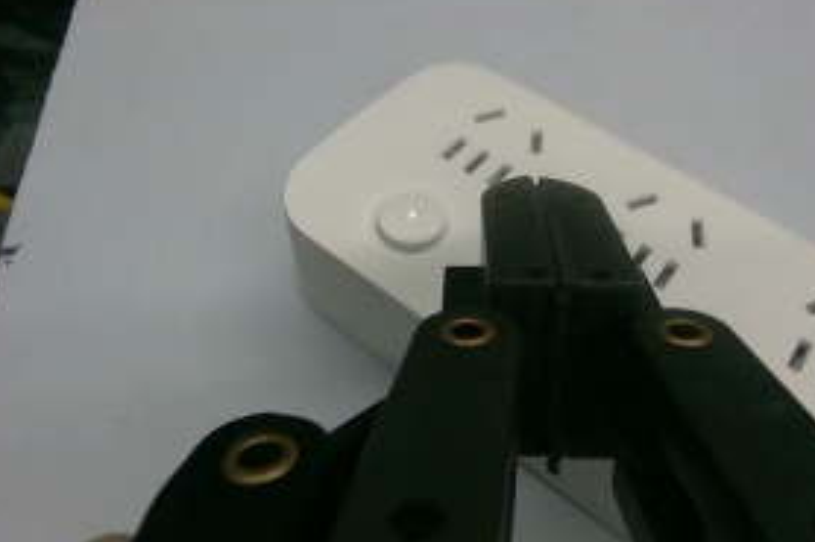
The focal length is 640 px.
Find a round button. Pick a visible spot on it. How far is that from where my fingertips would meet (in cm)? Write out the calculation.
Where the fingertips would meet: at (547, 300), depth: about 11.2 cm
Round button: at (408, 212), depth: about 13.0 cm
Forward = object depth - fingertip depth = 13.0 - 11.2 = 1.8 cm
Right of the fingertips: about -2.7 cm
Down from the fingertips: about -1.7 cm
Straight-line distance = sqrt(forward^2 + right^2 + down^2) = sqrt(1.8^2 + (-2.7)^2 + (-1.7)^2) = 3.7 cm
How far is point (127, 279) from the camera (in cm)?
15.4
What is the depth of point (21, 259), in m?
0.15
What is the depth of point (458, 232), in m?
0.13
